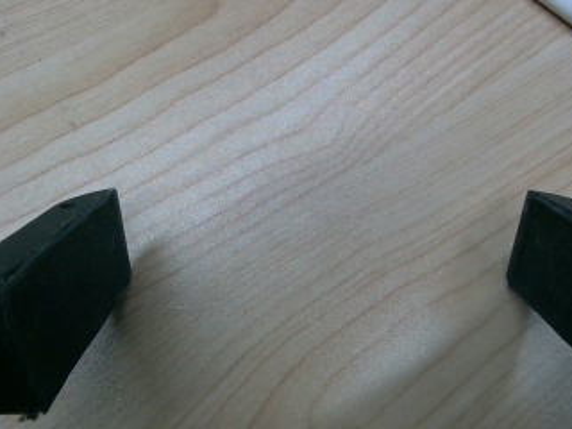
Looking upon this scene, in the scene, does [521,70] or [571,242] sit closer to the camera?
[571,242]

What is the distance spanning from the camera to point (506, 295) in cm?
9.3

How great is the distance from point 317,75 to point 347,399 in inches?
3.54

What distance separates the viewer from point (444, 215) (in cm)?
10.1

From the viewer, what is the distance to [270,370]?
0.288 feet

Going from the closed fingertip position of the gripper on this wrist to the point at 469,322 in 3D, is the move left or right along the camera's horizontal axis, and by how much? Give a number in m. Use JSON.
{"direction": "right", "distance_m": 0.032}

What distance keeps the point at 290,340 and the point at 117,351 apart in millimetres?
40

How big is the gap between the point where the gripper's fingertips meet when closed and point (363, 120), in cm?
3.1

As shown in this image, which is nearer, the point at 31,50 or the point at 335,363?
the point at 335,363

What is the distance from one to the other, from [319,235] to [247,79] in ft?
0.176

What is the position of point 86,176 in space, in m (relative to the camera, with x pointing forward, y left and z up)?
(0.106, 0.054, 0.010)

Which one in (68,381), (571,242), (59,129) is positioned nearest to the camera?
(571,242)

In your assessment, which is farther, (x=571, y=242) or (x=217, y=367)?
(x=217, y=367)

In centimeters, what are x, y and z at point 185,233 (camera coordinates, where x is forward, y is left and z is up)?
(10.0, 2.6, -0.5)

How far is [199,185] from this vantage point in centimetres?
10.5

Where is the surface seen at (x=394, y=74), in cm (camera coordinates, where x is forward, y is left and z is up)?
(11.9, -3.3, 4.3)

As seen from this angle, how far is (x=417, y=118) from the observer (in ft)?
0.369

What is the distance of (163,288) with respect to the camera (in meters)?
0.095

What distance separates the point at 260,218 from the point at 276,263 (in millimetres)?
13

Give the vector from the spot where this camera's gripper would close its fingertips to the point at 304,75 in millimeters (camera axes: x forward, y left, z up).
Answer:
(7, 6, 44)

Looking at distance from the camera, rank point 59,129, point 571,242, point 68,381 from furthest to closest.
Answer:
point 59,129, point 68,381, point 571,242

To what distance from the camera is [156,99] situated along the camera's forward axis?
0.115 m

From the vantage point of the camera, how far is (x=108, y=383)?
8.7cm

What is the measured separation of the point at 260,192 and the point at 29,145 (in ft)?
0.219

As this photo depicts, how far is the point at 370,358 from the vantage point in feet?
0.291

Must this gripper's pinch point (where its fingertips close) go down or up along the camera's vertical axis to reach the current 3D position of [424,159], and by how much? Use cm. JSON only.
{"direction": "up", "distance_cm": 1.7}

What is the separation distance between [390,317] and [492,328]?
24mm
